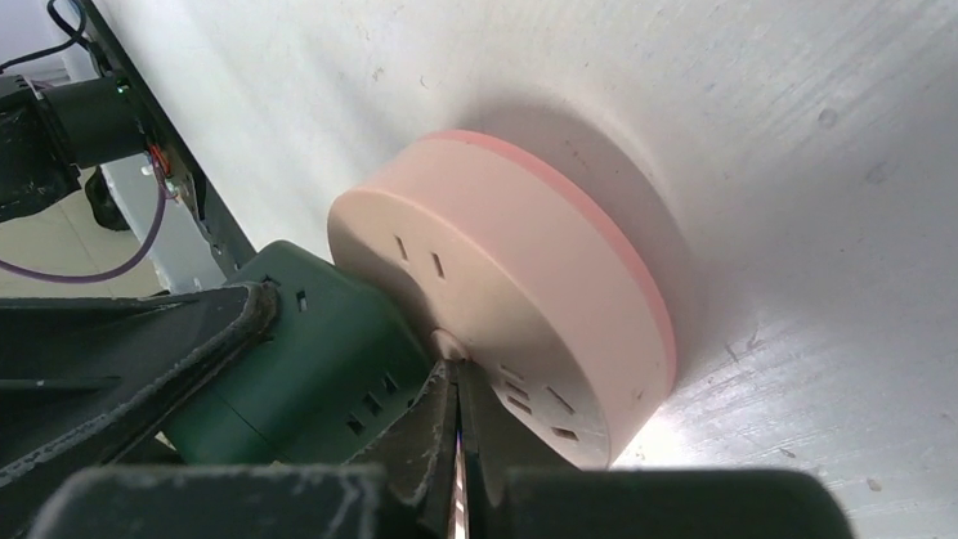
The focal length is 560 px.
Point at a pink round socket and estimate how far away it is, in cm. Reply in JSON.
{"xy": [502, 260], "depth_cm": 10.7}
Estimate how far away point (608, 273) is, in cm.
11.4
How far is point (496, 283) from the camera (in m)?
0.111
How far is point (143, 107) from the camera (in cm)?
42.6
